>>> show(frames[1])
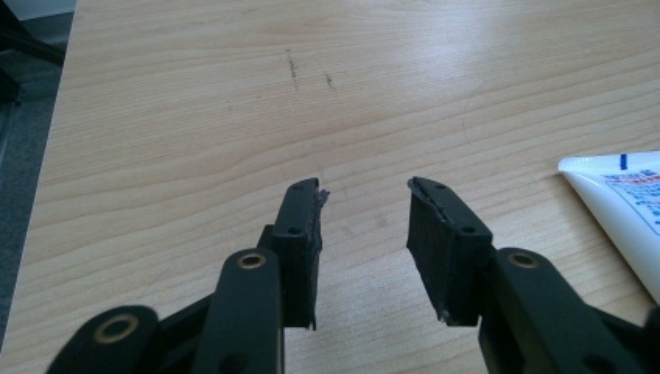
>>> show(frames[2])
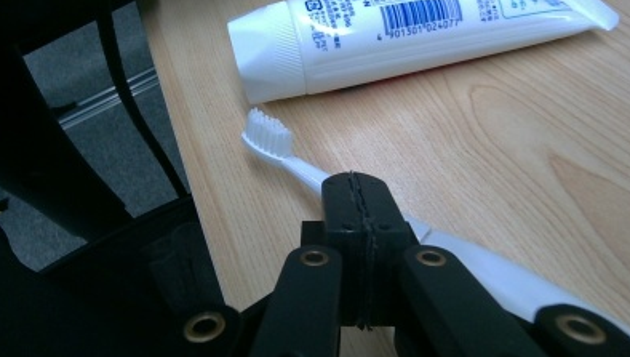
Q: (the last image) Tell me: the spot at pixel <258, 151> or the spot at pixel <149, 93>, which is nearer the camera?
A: spot at pixel <258, 151>
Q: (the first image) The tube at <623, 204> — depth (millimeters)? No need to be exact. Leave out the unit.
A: 142
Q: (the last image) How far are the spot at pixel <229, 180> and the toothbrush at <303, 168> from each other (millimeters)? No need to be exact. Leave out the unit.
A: 34
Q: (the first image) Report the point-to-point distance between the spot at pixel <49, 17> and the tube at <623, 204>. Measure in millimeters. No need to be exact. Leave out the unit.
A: 1609
